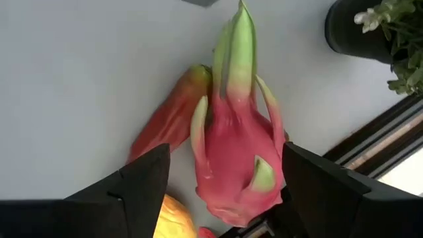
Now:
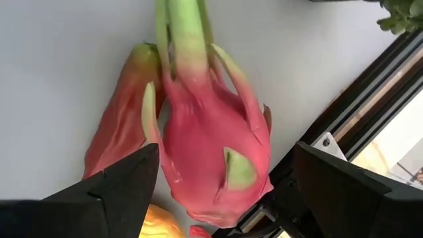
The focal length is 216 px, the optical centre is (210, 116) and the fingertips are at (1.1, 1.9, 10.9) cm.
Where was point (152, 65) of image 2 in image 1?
[204, 83]
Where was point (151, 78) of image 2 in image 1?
[202, 93]
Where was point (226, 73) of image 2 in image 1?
[263, 99]
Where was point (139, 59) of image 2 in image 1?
[194, 76]
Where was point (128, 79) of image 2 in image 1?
[182, 91]
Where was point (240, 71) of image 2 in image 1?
[274, 100]
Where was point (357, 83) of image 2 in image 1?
[367, 128]
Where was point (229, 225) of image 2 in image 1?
[241, 225]
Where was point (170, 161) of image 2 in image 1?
[206, 160]
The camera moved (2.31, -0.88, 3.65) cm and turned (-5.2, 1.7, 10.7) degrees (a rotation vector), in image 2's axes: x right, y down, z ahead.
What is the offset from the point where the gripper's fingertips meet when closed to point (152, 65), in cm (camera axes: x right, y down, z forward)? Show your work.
Same point in image 1: (204, 83)
Lens distortion: small
Without the rotation = (204, 83) rotated by (5.2, -1.7, -10.7) degrees = (189, 65)
Shift in x = 189 - 152 = 37 px
Pixels from centre = 189 - 210 = -21 px
Depth = (focal length × move right - pixels from centre × move ahead) / shift = (216 × 2.31 - (-21) × 3.65) / 37 = (498.96 - (-76.65)) / 37 = 575.61 / 37 = 15.6 cm
Right of the camera = (x - centre x) × depth / focal length = (152 - 210) × 15.6 / 216 = -4.2 cm
Down from the camera = (y - centre y) × depth / focal length = (65 - 116) × 15.6 / 216 = -3.7 cm
From the fingertips = (right, down, depth) - fingertips = (-4.2, -3.7, 15.6) - (1.1, 1.9, 10.9) = (-5.3, -5.6, 4.7) cm
Is that point where the fingertips would close? no
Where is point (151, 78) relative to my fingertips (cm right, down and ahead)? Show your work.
Same point in image 1: (202, 93)
Lens distortion: small
Without the rotation = (202, 93) rotated by (5.2, -1.7, -10.7) degrees = (189, 76)
Shift in x = 189 - 151 = 38 px
Pixels from centre = 189 - 210 = -21 px
Depth = (focal length × move right - pixels from centre × move ahead) / shift = (216 × 2.31 - (-21) × 3.65) / 38 = (498.96 - (-76.65)) / 38 = 575.61 / 38 = 15.1 cm
Right of the camera = (x - centre x) × depth / focal length = (151 - 210) × 15.1 / 216 = -4.1 cm
Down from the camera = (y - centre y) × depth / focal length = (78 - 116) × 15.1 / 216 = -2.7 cm
From the fingertips = (right, down, depth) - fingertips = (-4.1, -2.7, 15.1) - (1.1, 1.9, 10.9) = (-5.2, -4.6, 4.2) cm
Is that point where the fingertips would close? no
